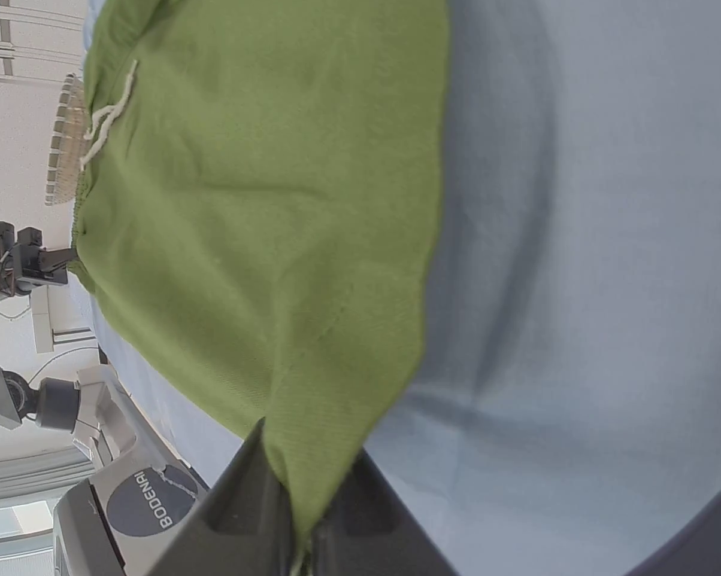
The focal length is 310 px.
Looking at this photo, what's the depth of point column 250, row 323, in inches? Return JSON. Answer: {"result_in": 4.3}
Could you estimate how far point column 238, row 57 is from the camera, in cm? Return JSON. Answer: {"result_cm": 10.8}
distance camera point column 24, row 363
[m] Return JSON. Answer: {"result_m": 2.046}
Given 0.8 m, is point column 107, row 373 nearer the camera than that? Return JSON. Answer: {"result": true}
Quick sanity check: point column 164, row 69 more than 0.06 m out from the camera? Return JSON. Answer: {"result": true}
